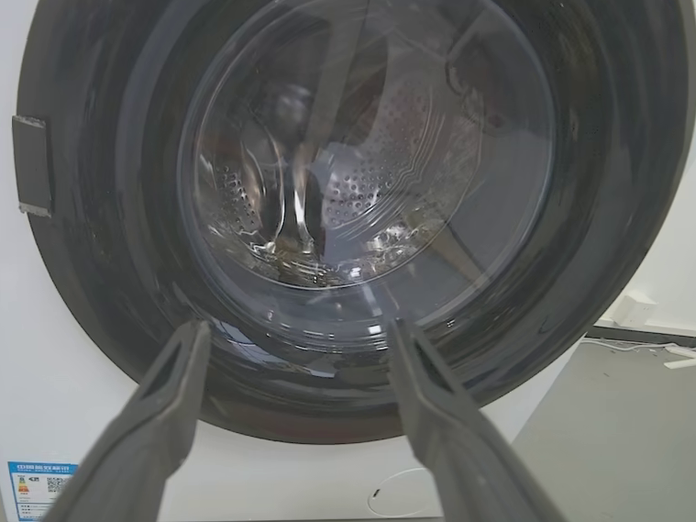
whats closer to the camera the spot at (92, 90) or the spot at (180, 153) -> The spot at (92, 90).
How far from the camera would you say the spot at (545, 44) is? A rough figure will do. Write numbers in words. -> Three hundred nineteen millimetres.
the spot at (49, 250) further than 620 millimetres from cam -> Nope.
